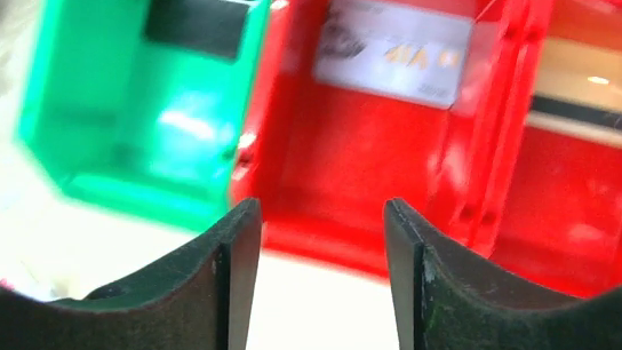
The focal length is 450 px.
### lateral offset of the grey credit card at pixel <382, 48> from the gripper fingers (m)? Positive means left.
-0.038

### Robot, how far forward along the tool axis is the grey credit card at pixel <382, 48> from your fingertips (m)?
0.156

